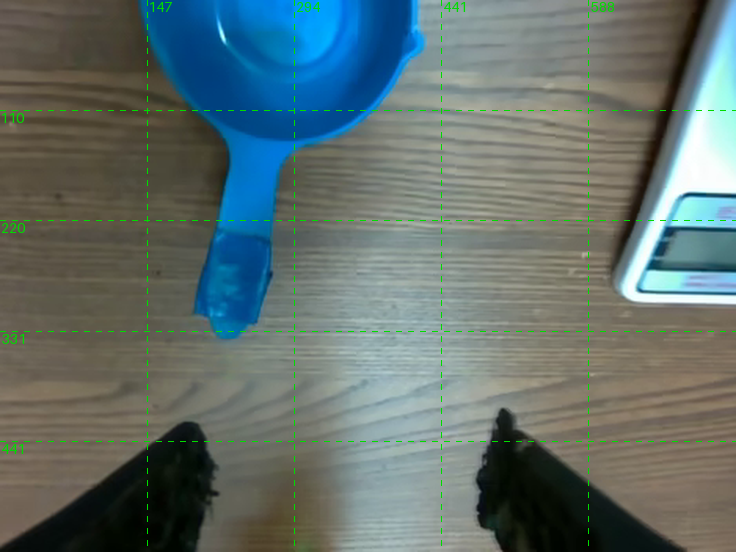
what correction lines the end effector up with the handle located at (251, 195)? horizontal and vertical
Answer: Left 1.5in, then up 0.6in
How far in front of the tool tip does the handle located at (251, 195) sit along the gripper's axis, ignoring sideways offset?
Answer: Approx. 4.3in
